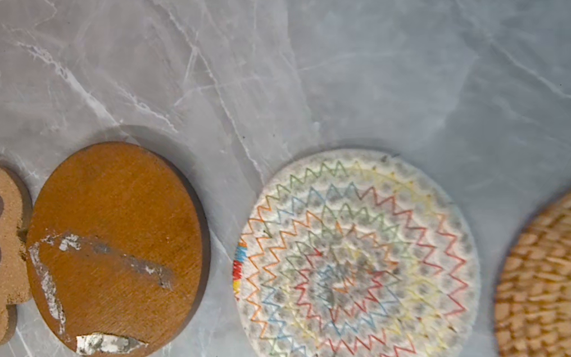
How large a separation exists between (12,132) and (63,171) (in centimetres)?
5.8

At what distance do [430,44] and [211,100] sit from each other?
0.334 feet

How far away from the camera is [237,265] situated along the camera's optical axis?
0.177 metres

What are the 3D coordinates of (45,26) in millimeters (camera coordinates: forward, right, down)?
(223, -145, -85)

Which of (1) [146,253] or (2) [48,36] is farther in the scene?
(2) [48,36]

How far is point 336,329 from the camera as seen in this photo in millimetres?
165

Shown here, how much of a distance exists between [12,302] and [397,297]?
0.214 metres

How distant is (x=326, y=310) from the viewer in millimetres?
167

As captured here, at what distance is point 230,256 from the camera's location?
7.27 inches

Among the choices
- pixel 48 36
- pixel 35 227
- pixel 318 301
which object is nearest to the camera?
pixel 318 301

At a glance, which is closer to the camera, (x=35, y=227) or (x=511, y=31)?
(x=511, y=31)

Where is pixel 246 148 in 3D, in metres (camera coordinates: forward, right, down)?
(0.190, -0.020, -0.013)

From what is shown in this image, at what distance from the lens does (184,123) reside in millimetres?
198

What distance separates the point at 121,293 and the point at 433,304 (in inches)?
5.76

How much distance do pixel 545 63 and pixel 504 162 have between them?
0.038m

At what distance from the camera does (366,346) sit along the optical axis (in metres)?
0.162

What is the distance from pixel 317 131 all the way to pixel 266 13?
0.061 meters

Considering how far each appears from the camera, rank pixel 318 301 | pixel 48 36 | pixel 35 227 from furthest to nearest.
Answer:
1. pixel 48 36
2. pixel 35 227
3. pixel 318 301

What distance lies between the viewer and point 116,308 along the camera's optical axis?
0.592ft

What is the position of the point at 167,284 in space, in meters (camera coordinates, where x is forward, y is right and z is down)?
(0.177, -0.059, 0.049)

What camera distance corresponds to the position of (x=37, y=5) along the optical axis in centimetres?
22.6

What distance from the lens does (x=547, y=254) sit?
0.514 feet
